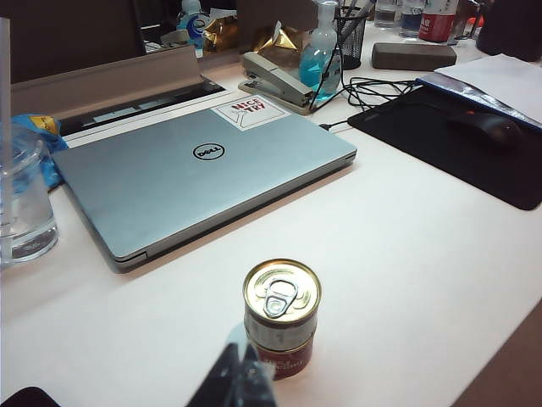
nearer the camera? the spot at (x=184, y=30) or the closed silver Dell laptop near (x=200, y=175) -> The closed silver Dell laptop near (x=200, y=175)
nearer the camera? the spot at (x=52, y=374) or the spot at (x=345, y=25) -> The spot at (x=52, y=374)
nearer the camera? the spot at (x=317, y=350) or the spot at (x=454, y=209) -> The spot at (x=317, y=350)
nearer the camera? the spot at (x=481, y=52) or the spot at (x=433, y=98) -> The spot at (x=433, y=98)
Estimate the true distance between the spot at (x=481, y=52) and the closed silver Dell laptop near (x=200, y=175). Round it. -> Approximately 77 cm
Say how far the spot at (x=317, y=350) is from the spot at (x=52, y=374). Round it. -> Approximately 20 cm
